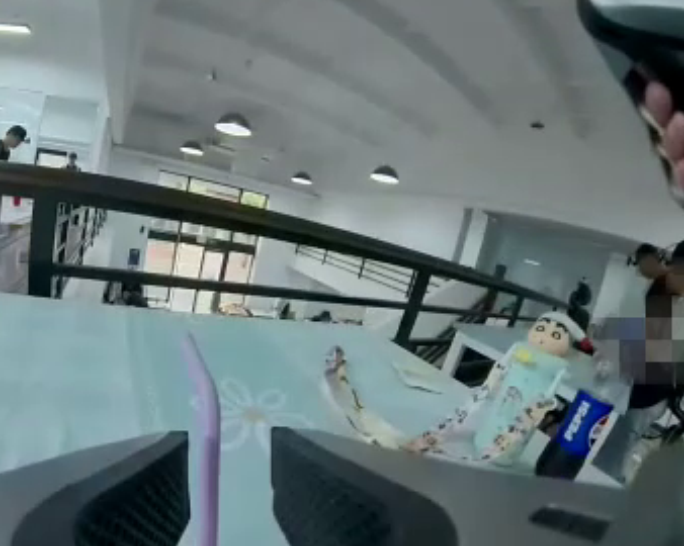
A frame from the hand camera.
I'd like to know which is nearer the camera: the spot at pixel (53, 387) or the spot at pixel (276, 96).
Answer: spot at pixel (53, 387)
How much distance lies between the spot at pixel (282, 17) and the spot at pixel (492, 207), point to point, in m?
Answer: 4.46
Report the depth value at the spot at pixel (492, 207). Measure in m.
Answer: 5.52
How far away does the spot at pixel (51, 294) sit from the point where this was shot, in m?
Answer: 0.53
